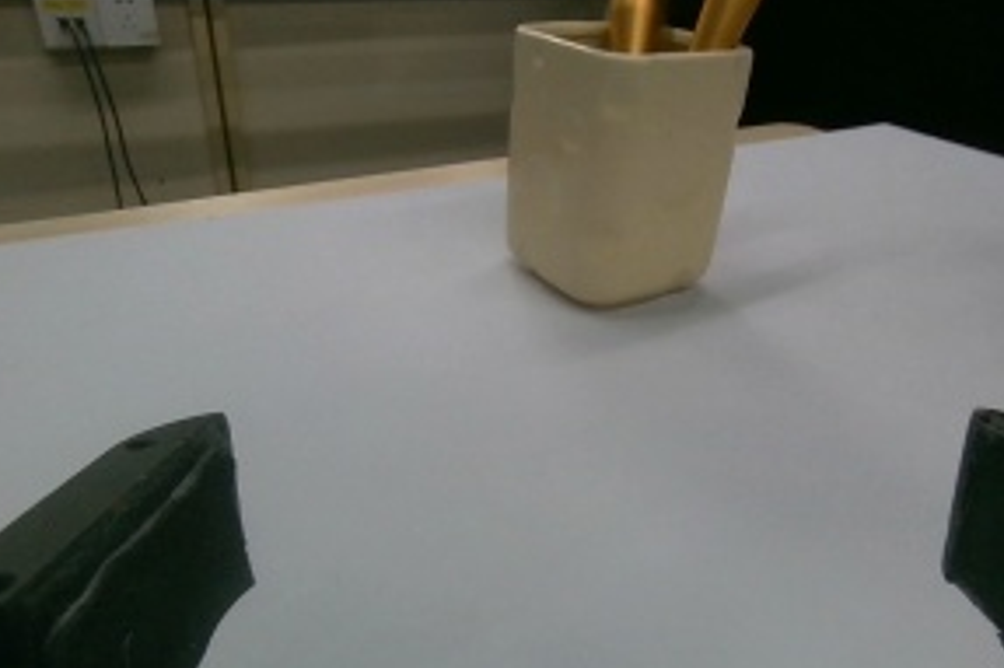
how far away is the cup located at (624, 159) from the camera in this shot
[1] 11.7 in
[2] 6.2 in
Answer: 1
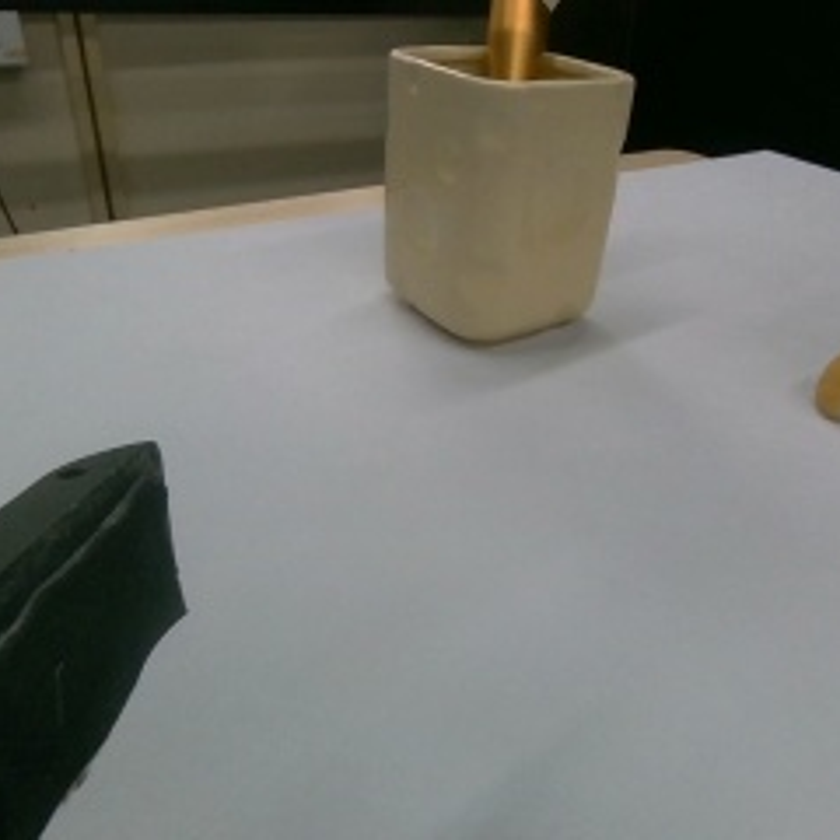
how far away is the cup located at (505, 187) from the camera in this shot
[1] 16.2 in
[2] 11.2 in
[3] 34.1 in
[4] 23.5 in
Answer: 2
